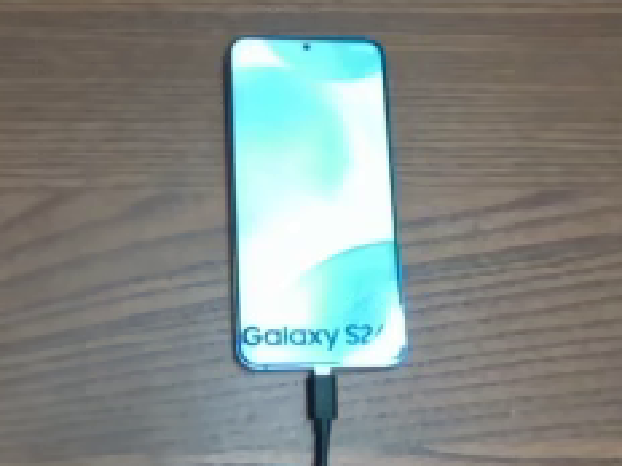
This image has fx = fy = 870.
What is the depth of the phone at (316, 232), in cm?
41.5
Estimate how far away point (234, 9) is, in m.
0.42
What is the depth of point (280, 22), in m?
0.42
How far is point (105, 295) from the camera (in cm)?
38.4
